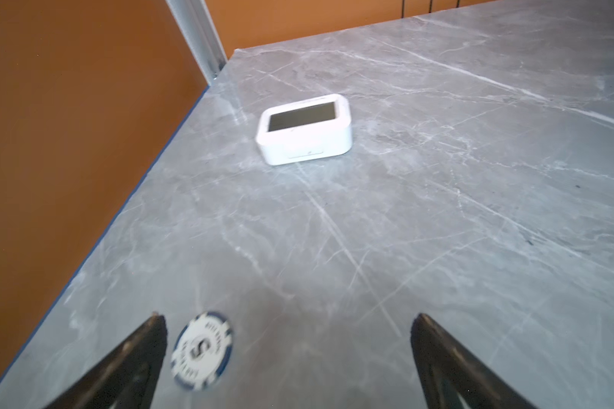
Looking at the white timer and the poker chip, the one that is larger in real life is the white timer.
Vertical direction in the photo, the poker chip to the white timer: up.
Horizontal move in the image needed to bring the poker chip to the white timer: right.
